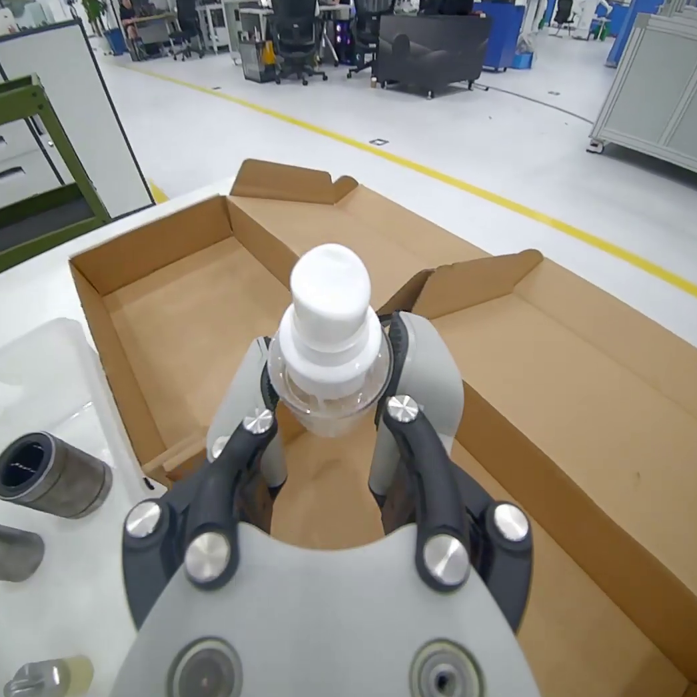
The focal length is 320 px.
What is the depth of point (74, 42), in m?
1.316
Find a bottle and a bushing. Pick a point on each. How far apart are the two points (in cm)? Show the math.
Bottle: pixel (330, 319), depth ≈ 7.3 cm
Bushing: pixel (50, 473), depth ≈ 21.7 cm
Offset in the image plane ≈ 22.7 cm
Depth offset = 21.7 - 7.3 = 14.4 cm
Straight-line distance = sqrt(offset in the image plane^2 + depth offset^2) = sqrt(22.7^2 + 14.4^2) = 26.9 cm
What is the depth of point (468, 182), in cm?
191.6
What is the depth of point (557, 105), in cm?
310.2
